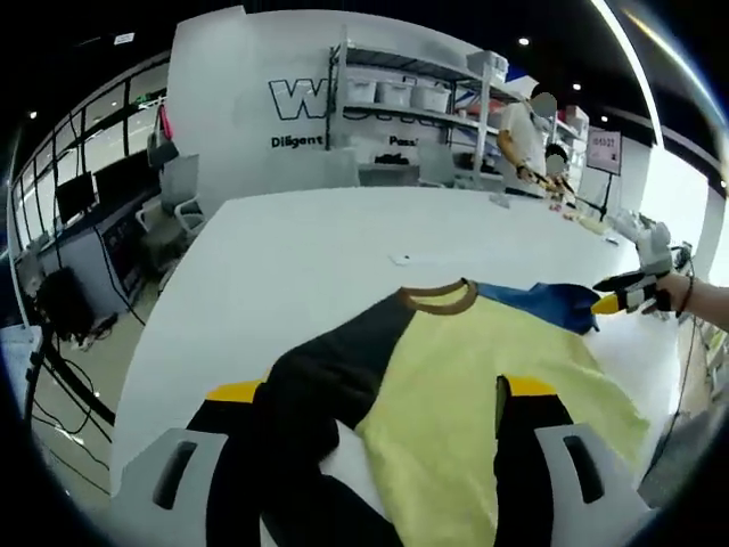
Assess if the garment at (456,376) is at a larger distance from the camera than the point at (196,284).
Answer: No.
Which of the point at (169,241) and the point at (431,454) is the camera farther from?
Answer: The point at (169,241).
Of the point at (188,261) and the point at (359,312), which has the smaller depth?
Answer: The point at (359,312).
